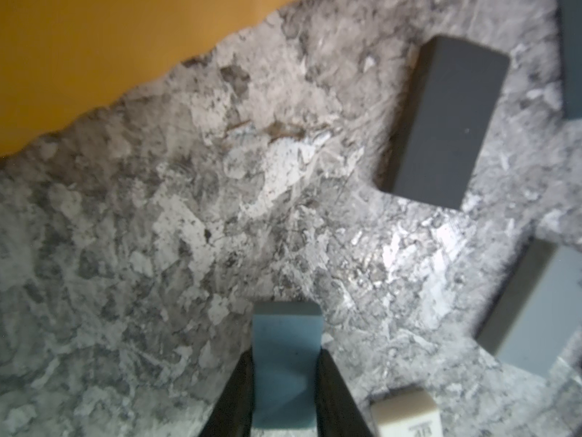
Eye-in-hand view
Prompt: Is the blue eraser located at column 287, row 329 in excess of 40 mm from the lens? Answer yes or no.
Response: yes

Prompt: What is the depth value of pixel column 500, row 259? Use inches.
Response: 3.7 in or so.

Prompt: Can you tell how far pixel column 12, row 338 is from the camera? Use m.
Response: I'd say 0.084 m.

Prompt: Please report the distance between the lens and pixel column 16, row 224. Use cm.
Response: It's roughly 7.7 cm from the lens.

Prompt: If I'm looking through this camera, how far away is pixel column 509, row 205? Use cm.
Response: About 9.1 cm.

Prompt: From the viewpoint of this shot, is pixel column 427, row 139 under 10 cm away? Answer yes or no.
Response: yes

